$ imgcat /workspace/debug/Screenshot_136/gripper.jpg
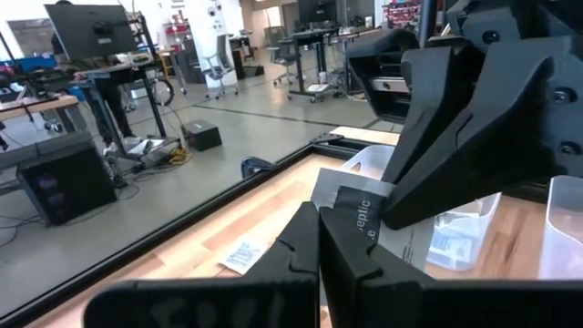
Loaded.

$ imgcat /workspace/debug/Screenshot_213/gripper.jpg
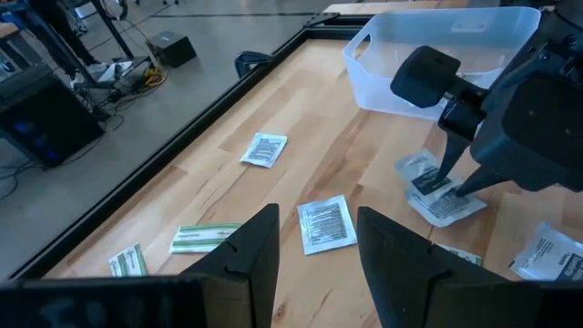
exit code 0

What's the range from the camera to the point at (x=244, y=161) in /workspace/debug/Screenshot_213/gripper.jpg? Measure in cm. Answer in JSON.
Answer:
{"result_cm": 40}
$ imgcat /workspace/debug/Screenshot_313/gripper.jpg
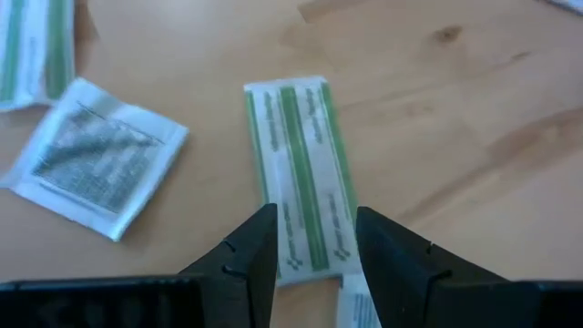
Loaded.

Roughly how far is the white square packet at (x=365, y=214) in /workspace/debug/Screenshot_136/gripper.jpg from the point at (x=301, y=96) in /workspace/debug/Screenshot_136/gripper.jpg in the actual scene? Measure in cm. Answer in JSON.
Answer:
{"result_cm": 480}
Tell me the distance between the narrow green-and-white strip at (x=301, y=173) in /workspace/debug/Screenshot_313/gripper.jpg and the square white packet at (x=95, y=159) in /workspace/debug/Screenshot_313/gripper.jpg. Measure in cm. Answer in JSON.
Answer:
{"result_cm": 9}
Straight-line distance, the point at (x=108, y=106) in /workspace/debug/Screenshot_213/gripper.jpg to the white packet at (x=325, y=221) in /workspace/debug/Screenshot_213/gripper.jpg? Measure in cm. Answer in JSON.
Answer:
{"result_cm": 304}
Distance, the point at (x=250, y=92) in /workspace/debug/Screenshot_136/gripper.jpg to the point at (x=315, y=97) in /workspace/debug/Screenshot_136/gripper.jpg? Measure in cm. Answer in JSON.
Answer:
{"result_cm": 146}
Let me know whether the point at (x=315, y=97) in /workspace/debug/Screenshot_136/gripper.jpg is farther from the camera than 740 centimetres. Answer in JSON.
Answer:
{"result": false}
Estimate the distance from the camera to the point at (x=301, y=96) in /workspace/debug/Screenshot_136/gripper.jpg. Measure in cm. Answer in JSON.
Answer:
{"result_cm": 478}
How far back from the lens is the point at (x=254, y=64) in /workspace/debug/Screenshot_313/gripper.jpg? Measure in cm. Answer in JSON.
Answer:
{"result_cm": 14}
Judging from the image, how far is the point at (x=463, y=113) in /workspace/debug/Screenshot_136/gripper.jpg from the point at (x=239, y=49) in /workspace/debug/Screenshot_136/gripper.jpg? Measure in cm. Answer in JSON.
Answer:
{"result_cm": 577}
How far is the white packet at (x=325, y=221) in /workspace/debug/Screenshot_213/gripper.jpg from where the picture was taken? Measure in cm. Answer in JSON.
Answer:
{"result_cm": 30}
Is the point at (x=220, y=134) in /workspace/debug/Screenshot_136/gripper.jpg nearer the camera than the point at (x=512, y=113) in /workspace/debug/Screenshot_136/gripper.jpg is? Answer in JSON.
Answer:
{"result": false}
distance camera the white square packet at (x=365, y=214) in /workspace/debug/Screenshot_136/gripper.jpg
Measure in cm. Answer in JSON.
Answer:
{"result_cm": 11}
